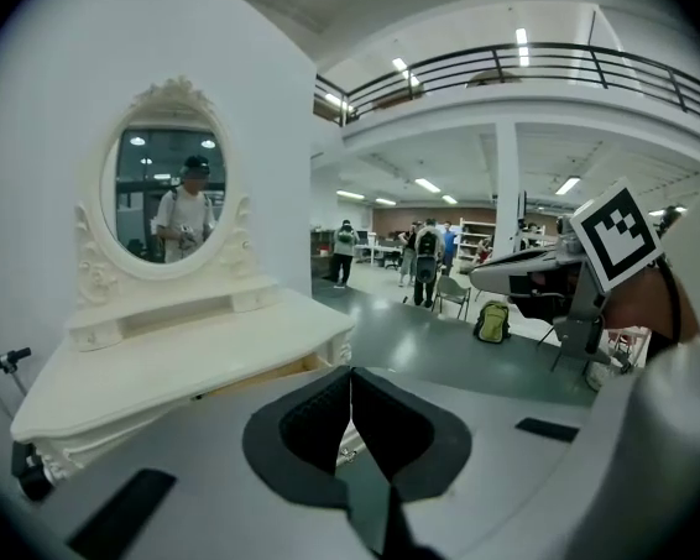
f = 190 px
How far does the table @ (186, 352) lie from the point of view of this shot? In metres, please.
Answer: 0.357 m
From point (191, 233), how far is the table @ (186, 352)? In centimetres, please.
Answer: 42.1 cm
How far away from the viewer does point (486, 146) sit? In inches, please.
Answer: 79.9 in
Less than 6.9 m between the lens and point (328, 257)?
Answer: yes
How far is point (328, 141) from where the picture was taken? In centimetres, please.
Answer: 255.2 cm
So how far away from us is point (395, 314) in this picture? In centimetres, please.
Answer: 241.1 cm
